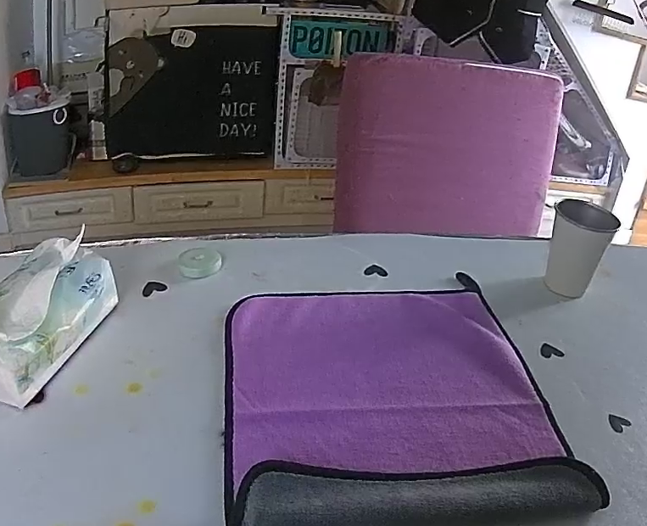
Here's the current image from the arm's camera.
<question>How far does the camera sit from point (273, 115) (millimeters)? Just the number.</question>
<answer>2280</answer>
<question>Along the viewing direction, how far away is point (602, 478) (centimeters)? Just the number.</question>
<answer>45.9</answer>
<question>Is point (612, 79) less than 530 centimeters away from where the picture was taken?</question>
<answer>Yep</answer>
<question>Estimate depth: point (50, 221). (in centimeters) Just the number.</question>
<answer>227.0</answer>
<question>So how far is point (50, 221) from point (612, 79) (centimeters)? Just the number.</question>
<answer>222.0</answer>
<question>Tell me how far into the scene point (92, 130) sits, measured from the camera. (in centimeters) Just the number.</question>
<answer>230.9</answer>
